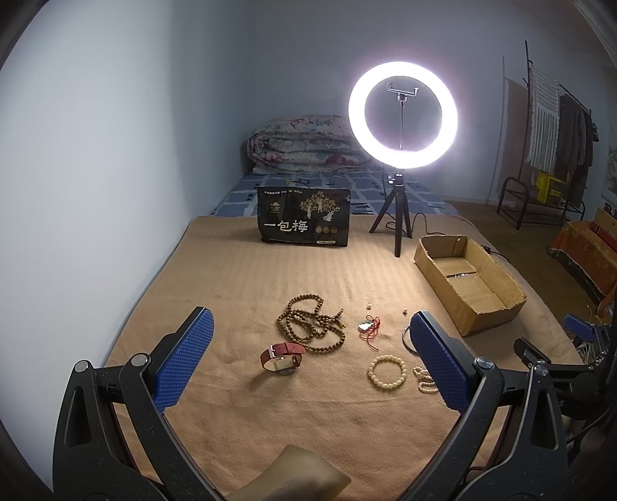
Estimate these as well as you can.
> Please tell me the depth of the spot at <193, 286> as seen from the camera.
46.9 cm
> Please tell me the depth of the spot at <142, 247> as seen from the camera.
45.4 cm
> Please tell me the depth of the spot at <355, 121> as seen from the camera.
48.4 cm
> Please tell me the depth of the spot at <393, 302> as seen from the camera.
43.3 cm
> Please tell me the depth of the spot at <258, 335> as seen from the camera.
37.1 cm
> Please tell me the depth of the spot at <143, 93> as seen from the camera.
37.3 cm
